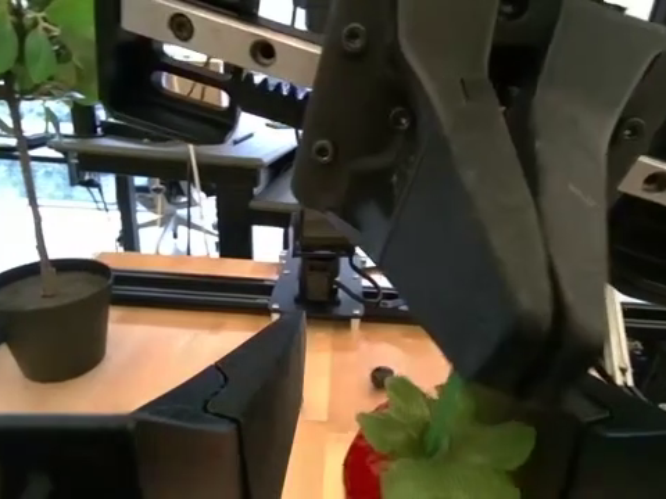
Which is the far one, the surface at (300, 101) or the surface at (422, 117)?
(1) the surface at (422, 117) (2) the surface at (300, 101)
2
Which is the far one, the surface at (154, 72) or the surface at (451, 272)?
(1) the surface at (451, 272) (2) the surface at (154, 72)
2
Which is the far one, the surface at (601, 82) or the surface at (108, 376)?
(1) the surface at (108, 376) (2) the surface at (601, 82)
1
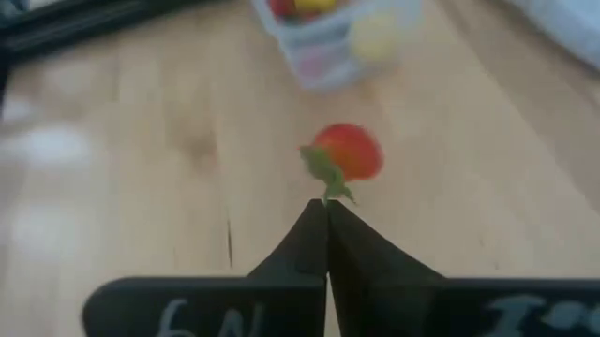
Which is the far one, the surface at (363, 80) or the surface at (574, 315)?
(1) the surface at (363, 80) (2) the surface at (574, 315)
1
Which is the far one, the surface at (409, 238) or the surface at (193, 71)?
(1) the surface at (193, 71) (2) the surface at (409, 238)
1
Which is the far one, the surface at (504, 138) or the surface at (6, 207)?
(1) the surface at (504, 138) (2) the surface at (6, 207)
2
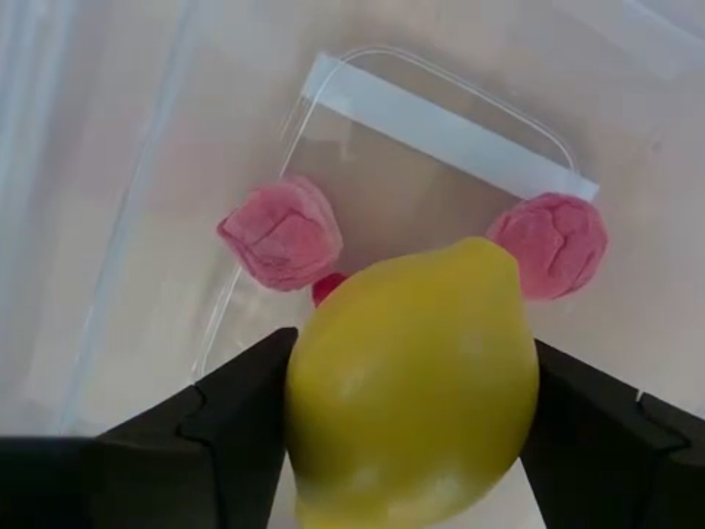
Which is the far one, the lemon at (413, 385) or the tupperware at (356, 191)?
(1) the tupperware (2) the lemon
1
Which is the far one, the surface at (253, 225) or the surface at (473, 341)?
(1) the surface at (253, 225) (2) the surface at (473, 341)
1
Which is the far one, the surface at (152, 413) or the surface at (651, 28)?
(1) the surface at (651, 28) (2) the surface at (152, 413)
1
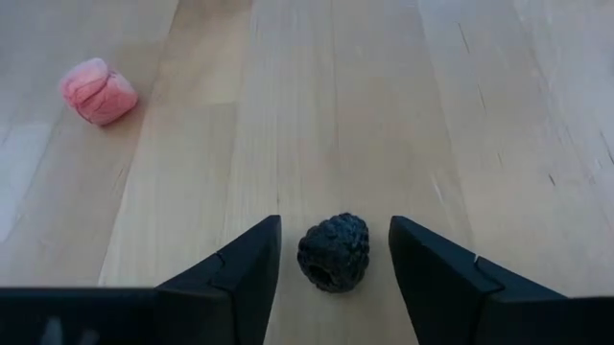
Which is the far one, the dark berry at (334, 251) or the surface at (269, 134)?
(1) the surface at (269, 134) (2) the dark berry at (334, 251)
1
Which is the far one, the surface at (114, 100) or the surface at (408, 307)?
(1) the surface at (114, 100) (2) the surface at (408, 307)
1
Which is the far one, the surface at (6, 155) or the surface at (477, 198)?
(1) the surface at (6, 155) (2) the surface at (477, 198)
1
